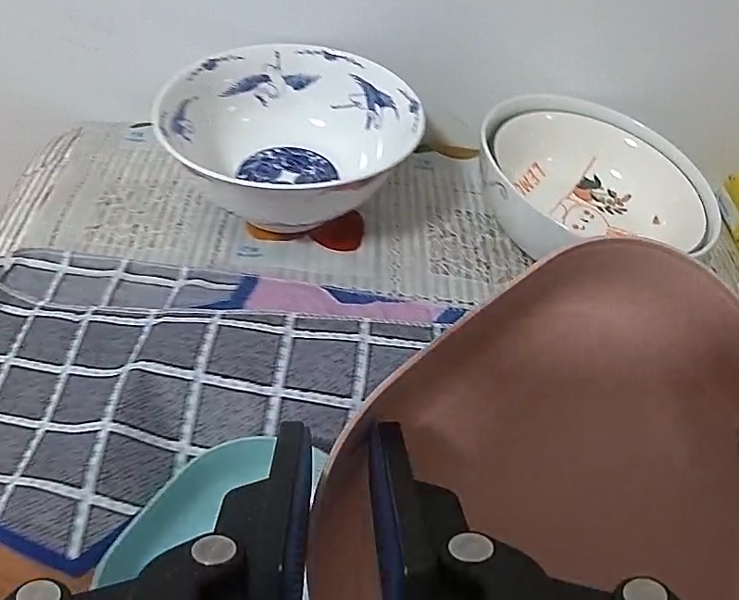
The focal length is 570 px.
**Has pixel (190, 214) got more than 680 millimeters of space between it and the camera?**
No.

**What's the range from the camera to pixel (637, 567)?**
133 millimeters.

**Is distance camera to pixel (552, 463) smaller than 400 millimeters?**
Yes.

**How far off is pixel (644, 91) from whoever took this picture?**
448 millimeters.

**Tell me how far into the scene pixel (156, 188) sits, measured from the camera.**
410 millimeters.

**how far away is pixel (248, 425) from the camera in this shot**
285 millimeters.

